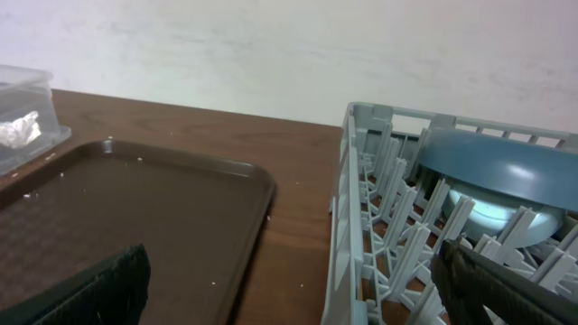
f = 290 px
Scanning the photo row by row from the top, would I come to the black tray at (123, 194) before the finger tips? Yes.
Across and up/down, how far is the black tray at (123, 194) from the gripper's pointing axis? 207 millimetres left, then 119 millimetres down.
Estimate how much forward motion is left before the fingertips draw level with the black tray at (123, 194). Around 243 millimetres.
